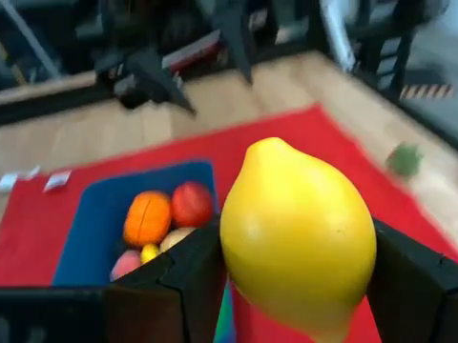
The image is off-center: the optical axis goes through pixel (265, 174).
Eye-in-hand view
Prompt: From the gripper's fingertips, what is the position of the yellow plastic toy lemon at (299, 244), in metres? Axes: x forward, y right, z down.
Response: (-0.033, -0.002, -0.002)

